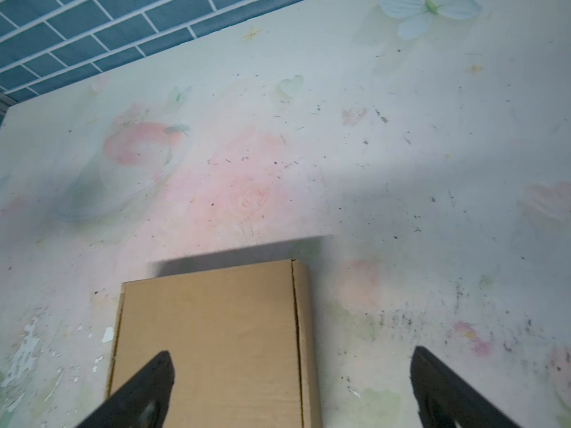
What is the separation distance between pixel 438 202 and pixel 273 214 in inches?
6.71

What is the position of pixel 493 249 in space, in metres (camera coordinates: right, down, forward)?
(0.181, 0.029, 0.206)

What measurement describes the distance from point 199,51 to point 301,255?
39.1 cm

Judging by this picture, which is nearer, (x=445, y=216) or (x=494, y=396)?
(x=494, y=396)

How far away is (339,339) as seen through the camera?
0.219 metres

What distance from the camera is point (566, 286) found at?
183mm

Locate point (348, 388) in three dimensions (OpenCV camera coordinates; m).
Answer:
(0.055, 0.143, 0.204)

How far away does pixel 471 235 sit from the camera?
214 millimetres

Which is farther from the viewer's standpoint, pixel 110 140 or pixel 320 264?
pixel 110 140

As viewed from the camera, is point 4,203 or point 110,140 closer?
point 110,140

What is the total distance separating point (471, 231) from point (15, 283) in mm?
636

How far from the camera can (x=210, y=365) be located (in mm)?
203

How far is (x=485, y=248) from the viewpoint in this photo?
207 mm

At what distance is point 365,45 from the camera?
0.322m

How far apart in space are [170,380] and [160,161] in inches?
13.69

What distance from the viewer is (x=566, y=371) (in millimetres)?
167

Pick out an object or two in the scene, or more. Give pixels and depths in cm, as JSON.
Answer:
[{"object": "box", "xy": [207, 333], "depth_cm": 21.3}]

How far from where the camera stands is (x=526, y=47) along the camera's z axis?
0.835 ft
